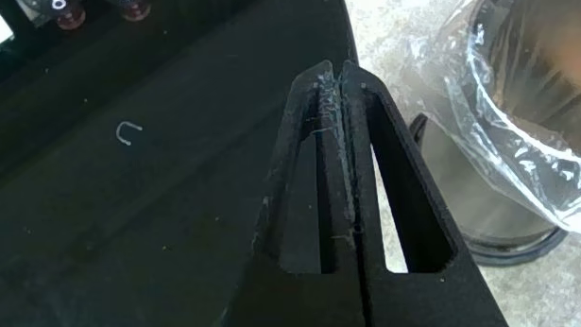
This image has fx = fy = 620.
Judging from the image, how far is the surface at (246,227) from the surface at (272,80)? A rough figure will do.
~92 mm.
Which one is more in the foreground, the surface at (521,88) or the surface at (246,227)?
The surface at (246,227).
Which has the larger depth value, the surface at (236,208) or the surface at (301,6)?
The surface at (301,6).
